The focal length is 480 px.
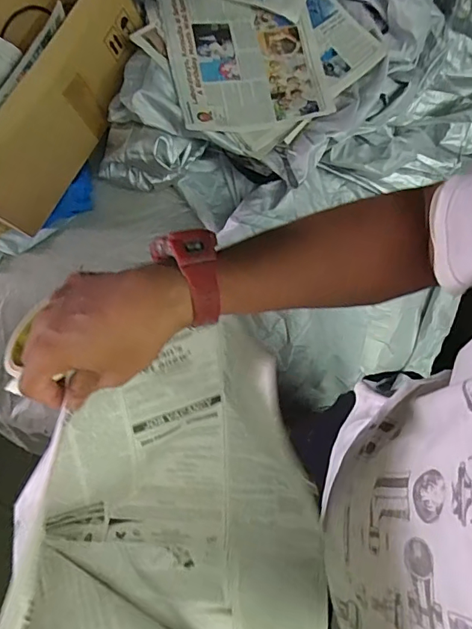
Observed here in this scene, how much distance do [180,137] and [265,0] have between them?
0.301 meters

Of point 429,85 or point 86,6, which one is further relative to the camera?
point 429,85

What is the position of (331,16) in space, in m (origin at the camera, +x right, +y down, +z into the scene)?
(0.176, -0.553, 0.822)

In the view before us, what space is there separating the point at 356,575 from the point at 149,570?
0.952 ft

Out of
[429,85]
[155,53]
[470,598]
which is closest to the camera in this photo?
[470,598]

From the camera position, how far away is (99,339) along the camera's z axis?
343 millimetres

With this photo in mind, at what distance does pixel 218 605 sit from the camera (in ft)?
1.967

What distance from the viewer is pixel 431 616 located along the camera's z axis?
1.019 feet

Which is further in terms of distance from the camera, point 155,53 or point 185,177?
point 185,177

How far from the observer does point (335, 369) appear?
1.000 metres

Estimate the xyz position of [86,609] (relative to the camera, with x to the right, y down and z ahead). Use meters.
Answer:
(-0.160, 0.313, 0.550)

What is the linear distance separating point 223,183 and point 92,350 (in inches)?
25.85

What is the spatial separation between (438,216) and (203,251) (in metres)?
0.176

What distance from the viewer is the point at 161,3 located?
813 mm

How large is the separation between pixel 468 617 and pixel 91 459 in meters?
0.326

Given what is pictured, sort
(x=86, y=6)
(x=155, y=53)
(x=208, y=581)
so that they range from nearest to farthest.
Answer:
(x=208, y=581) → (x=86, y=6) → (x=155, y=53)

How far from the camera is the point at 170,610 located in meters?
0.662

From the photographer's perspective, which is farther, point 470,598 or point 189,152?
point 189,152

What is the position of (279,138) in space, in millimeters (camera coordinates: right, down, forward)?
(77, -312, 804)

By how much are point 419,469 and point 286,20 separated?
80.5 centimetres

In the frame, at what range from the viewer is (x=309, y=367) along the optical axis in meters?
0.950

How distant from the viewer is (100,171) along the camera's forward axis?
0.911 m

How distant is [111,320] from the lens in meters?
0.343
